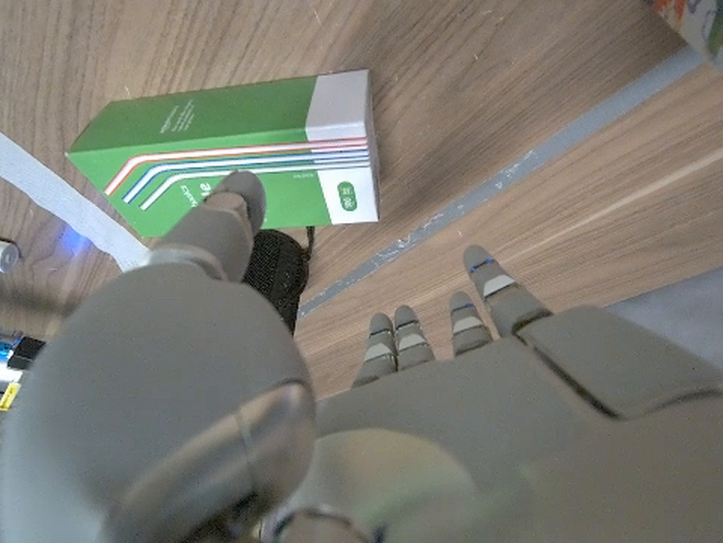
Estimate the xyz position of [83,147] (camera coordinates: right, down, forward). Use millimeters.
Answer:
(-179, -73, 221)

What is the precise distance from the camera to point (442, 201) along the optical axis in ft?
1.023

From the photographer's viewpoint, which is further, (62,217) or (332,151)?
(62,217)

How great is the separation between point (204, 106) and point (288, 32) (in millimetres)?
71

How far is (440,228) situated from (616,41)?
17.7 centimetres

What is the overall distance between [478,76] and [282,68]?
0.434 ft

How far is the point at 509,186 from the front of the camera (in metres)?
0.295

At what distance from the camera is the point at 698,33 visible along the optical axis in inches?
5.81

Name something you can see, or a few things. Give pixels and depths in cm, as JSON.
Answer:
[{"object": "black cup", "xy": [279, 275], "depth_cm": 33.2}]

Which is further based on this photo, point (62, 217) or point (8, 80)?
point (62, 217)

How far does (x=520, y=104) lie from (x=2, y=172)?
44.5 cm

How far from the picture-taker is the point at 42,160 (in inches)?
11.80

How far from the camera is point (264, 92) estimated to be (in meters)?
0.229

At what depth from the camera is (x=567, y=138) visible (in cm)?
25.8

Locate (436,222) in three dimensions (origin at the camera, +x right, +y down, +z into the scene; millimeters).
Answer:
(74, -44, 332)

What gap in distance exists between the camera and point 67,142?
28.5 cm

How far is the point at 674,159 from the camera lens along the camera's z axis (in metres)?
0.267

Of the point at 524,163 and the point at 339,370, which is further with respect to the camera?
the point at 339,370
